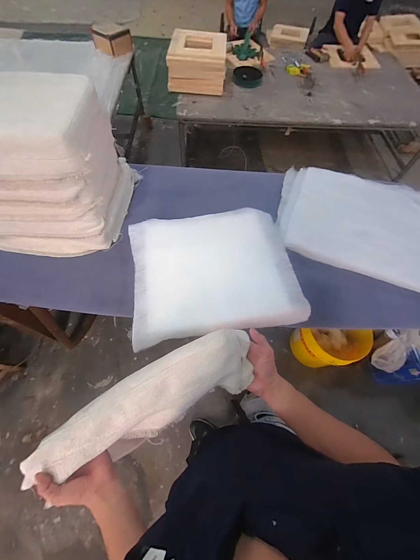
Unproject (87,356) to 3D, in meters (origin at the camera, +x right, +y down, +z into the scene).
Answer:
(-0.696, 0.435, 1.390)

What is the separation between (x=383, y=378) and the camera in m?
1.365

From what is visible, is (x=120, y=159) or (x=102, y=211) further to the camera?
(x=120, y=159)

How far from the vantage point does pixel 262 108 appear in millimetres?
1763

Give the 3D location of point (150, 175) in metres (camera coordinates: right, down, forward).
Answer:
(-0.276, -0.485, 1.134)

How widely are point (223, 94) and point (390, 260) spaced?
167.2 centimetres

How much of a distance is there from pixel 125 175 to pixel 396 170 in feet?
7.570

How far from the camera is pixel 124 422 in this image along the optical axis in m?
0.452

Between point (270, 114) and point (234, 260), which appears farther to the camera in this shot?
point (270, 114)

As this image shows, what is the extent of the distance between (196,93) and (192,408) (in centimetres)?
211.6

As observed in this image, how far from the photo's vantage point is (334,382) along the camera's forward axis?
146.4 cm

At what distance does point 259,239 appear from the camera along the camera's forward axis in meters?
0.876

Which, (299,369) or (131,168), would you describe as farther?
(299,369)

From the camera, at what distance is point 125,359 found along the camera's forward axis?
4.633ft

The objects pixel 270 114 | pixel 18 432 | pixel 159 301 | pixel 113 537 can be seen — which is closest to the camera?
pixel 113 537

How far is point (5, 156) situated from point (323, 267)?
1.014m

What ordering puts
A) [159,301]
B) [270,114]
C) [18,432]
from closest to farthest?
1. [159,301]
2. [18,432]
3. [270,114]

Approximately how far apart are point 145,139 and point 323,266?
7.419ft

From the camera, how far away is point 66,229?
33.39 inches

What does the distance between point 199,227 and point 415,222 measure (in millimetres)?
857

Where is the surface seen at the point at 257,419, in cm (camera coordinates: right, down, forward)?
(11.8, 35.0, 61.3)

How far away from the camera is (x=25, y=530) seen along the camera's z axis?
1.057 m

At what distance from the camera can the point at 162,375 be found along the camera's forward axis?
468 mm
